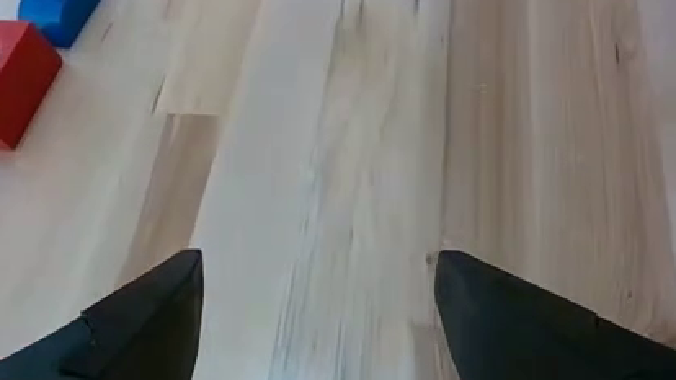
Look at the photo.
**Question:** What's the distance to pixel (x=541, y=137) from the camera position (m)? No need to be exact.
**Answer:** approximately 0.22 meters

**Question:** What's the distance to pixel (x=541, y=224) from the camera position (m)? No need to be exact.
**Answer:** approximately 0.20 meters

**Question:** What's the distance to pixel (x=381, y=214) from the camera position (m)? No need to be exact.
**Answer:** approximately 0.21 meters

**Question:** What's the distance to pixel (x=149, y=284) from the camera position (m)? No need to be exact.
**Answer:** approximately 0.08 meters

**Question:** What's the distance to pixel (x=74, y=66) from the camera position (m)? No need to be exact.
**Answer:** approximately 0.27 meters

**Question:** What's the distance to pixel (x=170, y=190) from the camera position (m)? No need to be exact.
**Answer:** approximately 0.23 meters

